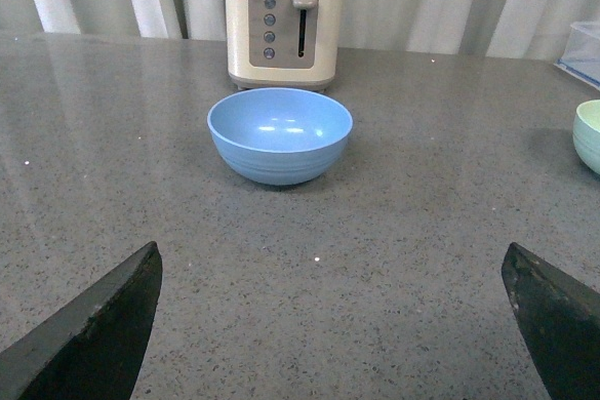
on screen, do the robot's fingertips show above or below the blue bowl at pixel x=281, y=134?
Below
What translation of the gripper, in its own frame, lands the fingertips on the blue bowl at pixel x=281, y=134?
Left: 1.7 centimeters, down: 12.1 centimeters, forward: 33.2 centimeters
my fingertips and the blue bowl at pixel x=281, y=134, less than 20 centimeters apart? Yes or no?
No
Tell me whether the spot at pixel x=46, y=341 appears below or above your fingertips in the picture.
Below
